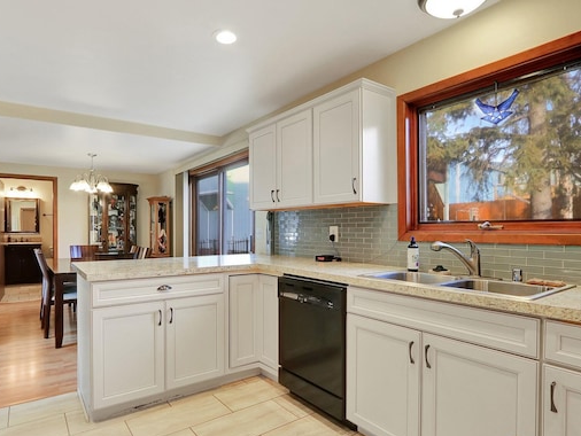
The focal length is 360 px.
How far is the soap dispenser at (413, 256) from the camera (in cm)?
225.8
